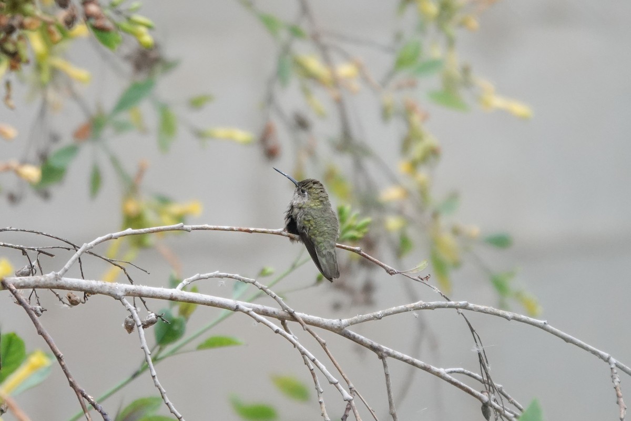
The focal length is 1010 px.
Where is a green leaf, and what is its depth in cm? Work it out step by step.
Location: (166, 127)
Opposite edges: (165, 151), (167, 105)
Apparent span = √((167 − 165)² + (151 − 105)²) = 46 px
Real span ≈ 3.9 cm
Depth = focal length × real span / apparent span = 1010 × 3.9 / 46 = 85.6 cm
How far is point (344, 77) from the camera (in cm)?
92.0
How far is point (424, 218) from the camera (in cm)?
91.3
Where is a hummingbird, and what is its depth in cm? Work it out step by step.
Location: (314, 223)
Opposite edges: (275, 168), (332, 281)
Apparent span = √((332 − 275)² + (281 − 168)²) = 127 px
Real span ≈ 8.4 cm
Depth = focal length × real span / apparent span = 1010 × 8.4 / 127 = 66.8 cm
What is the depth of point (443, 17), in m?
0.88
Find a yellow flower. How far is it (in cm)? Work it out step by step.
Location: (228, 134)
Opposite edges: (199, 131), (253, 137)
Apparent span = √((253 − 199)² + (137 − 131)²) = 54 px
Real span ≈ 4.5 cm
Depth = focal length × real span / apparent span = 1010 × 4.5 / 54 = 84.2 cm
